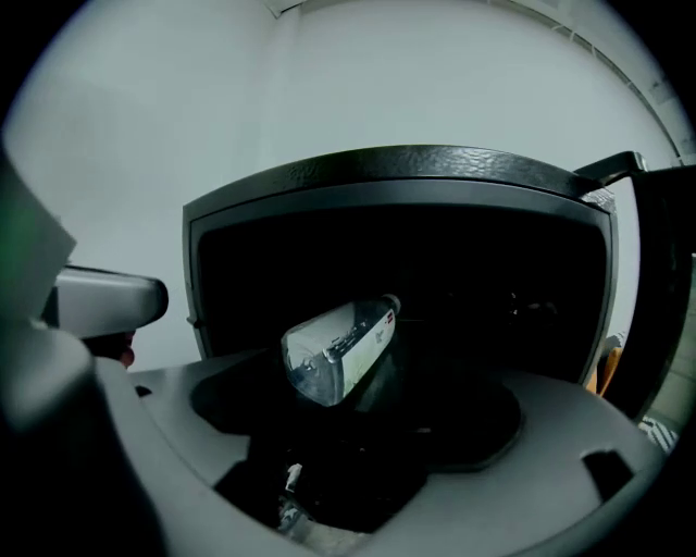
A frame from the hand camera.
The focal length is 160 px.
- farther of pixel [244, 178] and pixel [384, 134]: pixel [384, 134]
- farther of the fridge seen at [402, 175] and pixel [223, 176]: pixel [223, 176]
- farther of pixel [201, 339] and pixel [255, 149]: pixel [255, 149]
- farther of pixel [303, 134] and pixel [396, 202]: pixel [303, 134]
